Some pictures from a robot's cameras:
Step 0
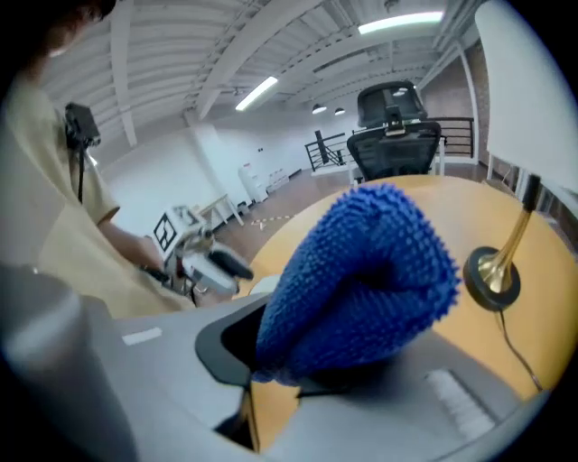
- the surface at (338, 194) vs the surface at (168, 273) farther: surface at (338, 194)
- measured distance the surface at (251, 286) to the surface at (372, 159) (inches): 34.5
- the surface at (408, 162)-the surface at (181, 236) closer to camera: surface at (181, 236)
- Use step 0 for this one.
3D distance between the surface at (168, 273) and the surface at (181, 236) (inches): 3.3
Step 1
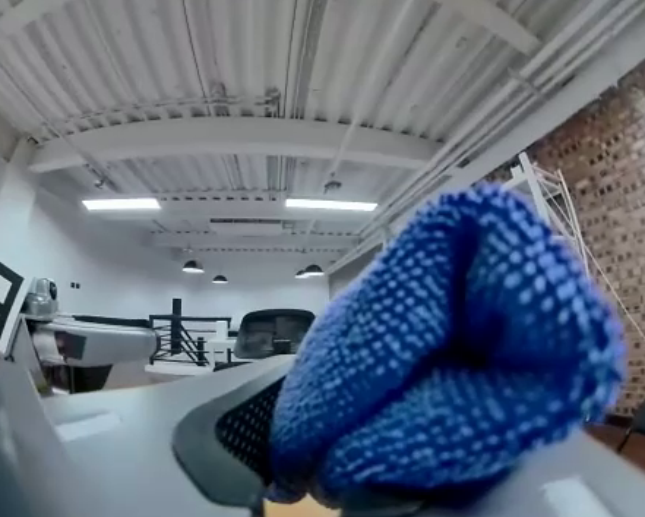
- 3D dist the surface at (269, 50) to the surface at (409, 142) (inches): 66.3
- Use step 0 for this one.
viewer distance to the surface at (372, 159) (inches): 26.6
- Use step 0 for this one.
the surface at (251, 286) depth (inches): 13.8
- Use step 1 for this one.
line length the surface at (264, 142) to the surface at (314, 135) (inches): 19.8
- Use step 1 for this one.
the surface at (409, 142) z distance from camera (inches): 86.2
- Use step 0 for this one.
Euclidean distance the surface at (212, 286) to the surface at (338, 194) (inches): 23.2
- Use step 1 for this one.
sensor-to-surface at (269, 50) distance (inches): 49.3
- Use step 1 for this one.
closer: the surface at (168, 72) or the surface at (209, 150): surface at (168, 72)
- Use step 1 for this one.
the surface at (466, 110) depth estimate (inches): 70.1
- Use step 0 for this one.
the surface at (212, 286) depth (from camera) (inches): 7.1
